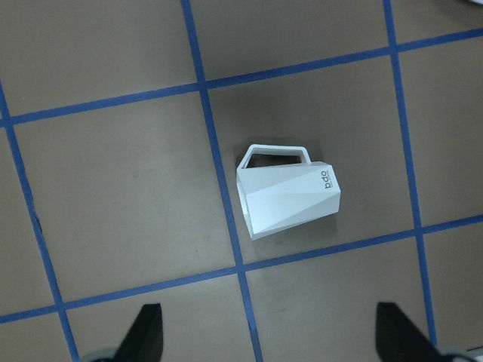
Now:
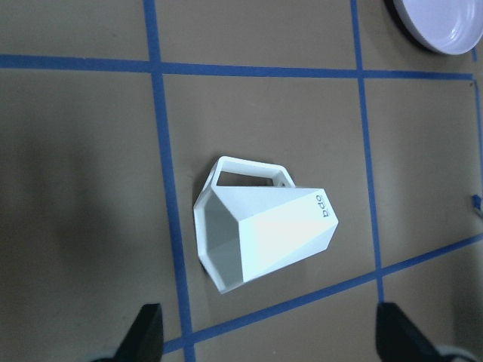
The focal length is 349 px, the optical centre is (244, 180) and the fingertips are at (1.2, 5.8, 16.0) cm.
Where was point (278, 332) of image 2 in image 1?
[312, 271]
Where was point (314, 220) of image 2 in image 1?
[316, 191]
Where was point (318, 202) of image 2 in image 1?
[322, 176]
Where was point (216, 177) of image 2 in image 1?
[245, 160]
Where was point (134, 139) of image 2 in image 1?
[193, 138]
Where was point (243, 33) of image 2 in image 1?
[270, 42]
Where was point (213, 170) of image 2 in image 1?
[245, 155]
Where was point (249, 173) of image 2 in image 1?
[278, 153]
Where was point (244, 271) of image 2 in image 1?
[253, 228]
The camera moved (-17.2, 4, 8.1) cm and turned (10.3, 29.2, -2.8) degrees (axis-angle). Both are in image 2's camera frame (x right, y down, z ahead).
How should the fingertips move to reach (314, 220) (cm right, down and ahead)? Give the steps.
Same point in image 1: (316, 191)
Lens distortion: small
Without the rotation = (316, 191) rotated by (-10.3, -29.2, 2.8) degrees = (130, 257)
Parallax in x = 130 - 314 = -184 px
Pixels from centre = 130 - 244 = -114 px
Depth = (focal length × move right - pixels from centre × move ahead) / parallax = (349 × (-17.2) - (-114) × 8.1) / (-184) = (-6002.8 - (-923.4)) / (-184) = -5079.4 / (-184) = 27.6 cm
Right of the camera = (x - centre x) × depth / focal length = (314 - 244) × 27.6 / 349 = 5.5 cm
Down from the camera = (y - centre y) × depth / focal length = (220 - 180) × 27.6 / 349 = 3.2 cm
From the fingertips = (right, down, depth) - fingertips = (5.5, 3.2, 27.6) - (1.2, 5.8, 16.0) = (4.3, -2.6, 11.6) cm
Between the fingers? no
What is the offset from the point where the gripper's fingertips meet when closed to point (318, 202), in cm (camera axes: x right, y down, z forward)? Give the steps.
Same point in image 1: (322, 176)
Lens distortion: small
Without the rotation = (322, 176) rotated by (-10.3, -29.2, 2.8) degrees = (138, 241)
Parallax in x = 138 - 318 = -180 px
Pixels from centre = 138 - 244 = -106 px
Depth = (focal length × move right - pixels from centre × move ahead) / parallax = (349 × (-17.2) - (-106) × 8.1) / (-180) = (-6002.8 - (-858.6)) / (-180) = -5144.2 / (-180) = 28.6 cm
Right of the camera = (x - centre x) × depth / focal length = (318 - 244) × 28.6 / 349 = 6.1 cm
Down from the camera = (y - centre y) × depth / focal length = (202 - 180) × 28.6 / 349 = 1.8 cm
From the fingertips = (right, down, depth) - fingertips = (6.1, 1.8, 28.6) - (1.2, 5.8, 16.0) = (4.9, -4.0, 12.6) cm
Between the fingers? no
